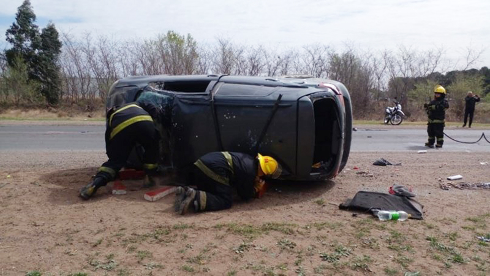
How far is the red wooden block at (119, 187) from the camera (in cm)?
560.5
